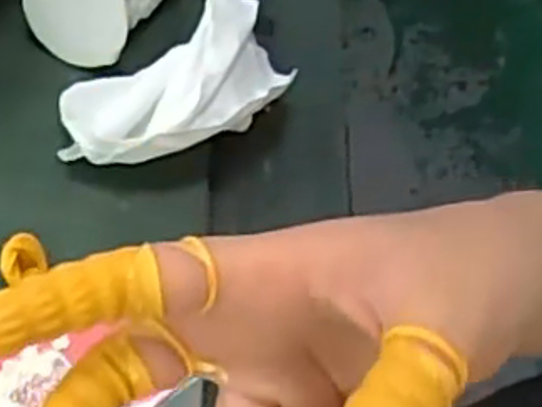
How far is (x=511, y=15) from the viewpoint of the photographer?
1.524 m

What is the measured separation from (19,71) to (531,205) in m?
0.229

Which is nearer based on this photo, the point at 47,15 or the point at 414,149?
the point at 47,15

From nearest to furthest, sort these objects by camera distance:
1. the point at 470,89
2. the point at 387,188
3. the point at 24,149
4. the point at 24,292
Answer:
1. the point at 24,292
2. the point at 24,149
3. the point at 387,188
4. the point at 470,89

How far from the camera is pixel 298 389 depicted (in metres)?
0.278

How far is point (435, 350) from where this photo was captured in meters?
0.232

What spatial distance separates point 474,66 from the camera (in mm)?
1463

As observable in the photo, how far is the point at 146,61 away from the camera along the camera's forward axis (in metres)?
0.422

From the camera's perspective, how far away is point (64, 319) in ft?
0.776

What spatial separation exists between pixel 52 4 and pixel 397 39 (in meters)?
1.077

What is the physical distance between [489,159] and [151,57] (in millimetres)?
988

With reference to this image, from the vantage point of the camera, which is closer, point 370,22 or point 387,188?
point 387,188

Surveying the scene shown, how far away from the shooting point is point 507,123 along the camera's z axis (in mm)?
1387

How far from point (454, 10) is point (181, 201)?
1.177 meters

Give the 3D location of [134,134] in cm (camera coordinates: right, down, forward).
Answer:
(-5.4, -2.7, 38.8)

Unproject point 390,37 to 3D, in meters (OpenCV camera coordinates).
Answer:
(0.172, -0.239, 1.428)

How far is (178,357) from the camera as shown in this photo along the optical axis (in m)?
0.266

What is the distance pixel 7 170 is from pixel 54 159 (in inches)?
0.78

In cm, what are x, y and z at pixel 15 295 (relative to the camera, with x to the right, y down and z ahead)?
(-6.1, 2.2, 23.3)

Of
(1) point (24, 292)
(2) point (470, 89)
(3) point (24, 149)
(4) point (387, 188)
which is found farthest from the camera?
(2) point (470, 89)

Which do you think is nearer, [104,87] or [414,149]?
[104,87]

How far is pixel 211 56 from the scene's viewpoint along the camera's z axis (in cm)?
40.5

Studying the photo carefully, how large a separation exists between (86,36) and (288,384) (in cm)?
20.9
